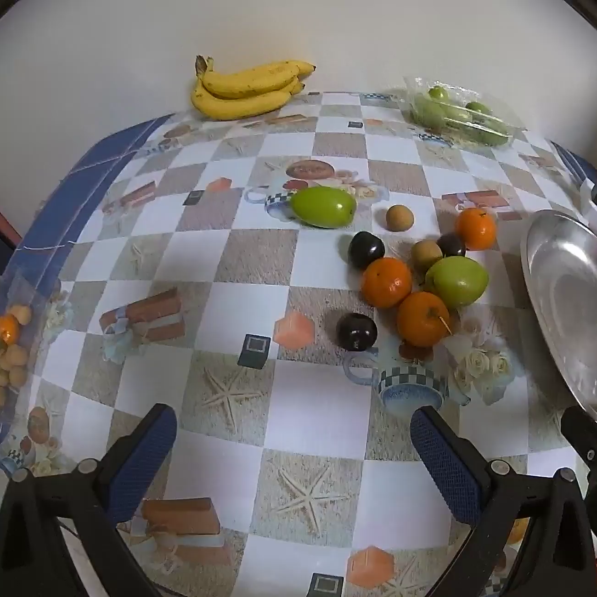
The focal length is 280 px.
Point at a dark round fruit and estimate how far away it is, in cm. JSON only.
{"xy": [356, 328], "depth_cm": 18.0}
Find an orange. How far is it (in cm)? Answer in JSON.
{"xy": [386, 278], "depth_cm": 18.4}
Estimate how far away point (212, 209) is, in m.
0.28
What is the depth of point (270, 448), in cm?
17.4
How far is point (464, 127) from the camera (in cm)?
28.5
